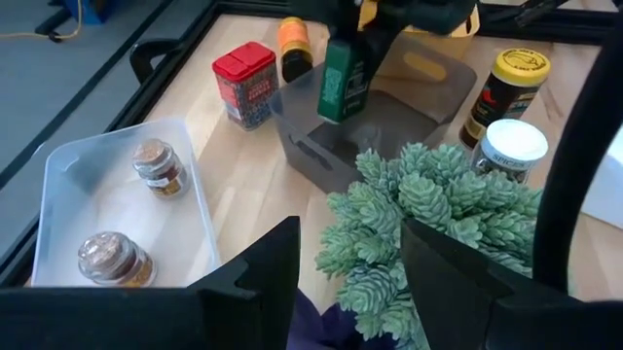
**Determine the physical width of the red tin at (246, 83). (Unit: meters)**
0.073 m.

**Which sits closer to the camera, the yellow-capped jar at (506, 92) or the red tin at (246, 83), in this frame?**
The yellow-capped jar.

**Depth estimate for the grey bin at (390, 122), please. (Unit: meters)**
0.407 m.

